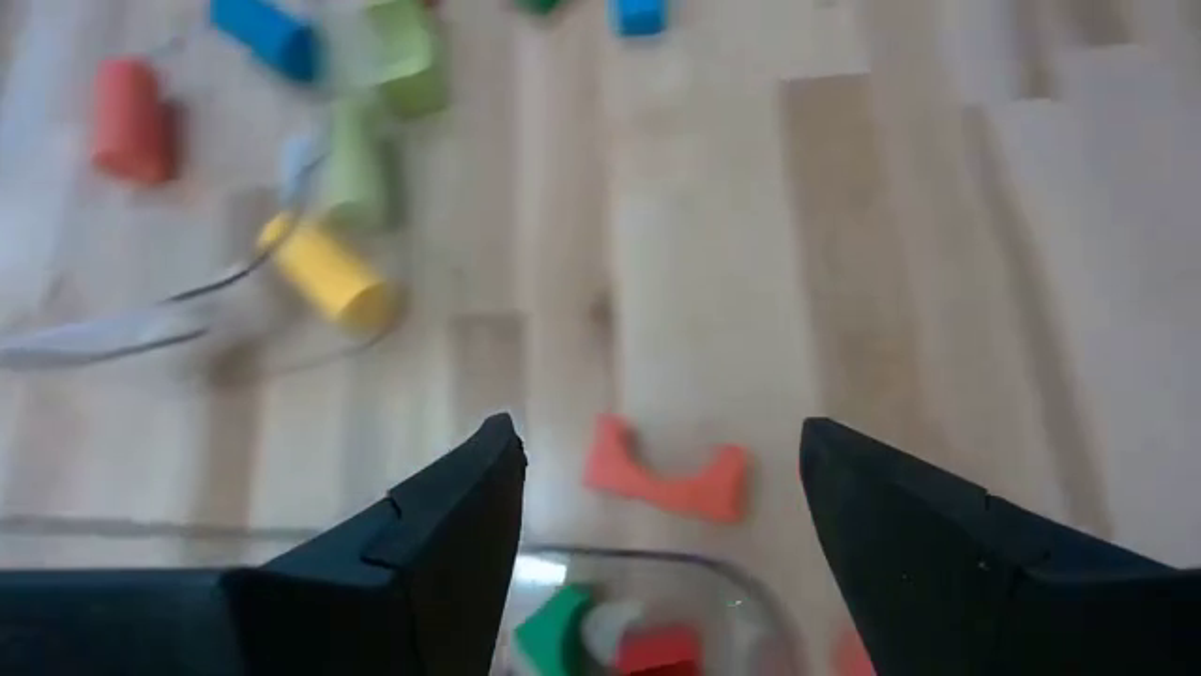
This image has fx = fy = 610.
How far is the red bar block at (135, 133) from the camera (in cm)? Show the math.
True span ≈ 6.7 cm
Edges: (133, 180), (139, 60)
Apparent span = √((139 - 133)² + (180 - 60)²) = 120 px
Distance from the camera = focal length · true span / apparent span = 610 · 6.7 / 120 = 34.1 cm
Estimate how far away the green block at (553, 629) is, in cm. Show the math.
True span ≈ 2.2 cm
Edges: (521, 626), (579, 633)
Apparent span = √((579 - 521)² + (633 - 626)²) = 58 px
Distance from the camera = focal length · true span / apparent span = 610 · 2.2 / 58 = 23.1 cm
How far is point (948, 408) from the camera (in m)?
0.260
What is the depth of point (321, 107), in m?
0.340
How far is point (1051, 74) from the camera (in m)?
0.298
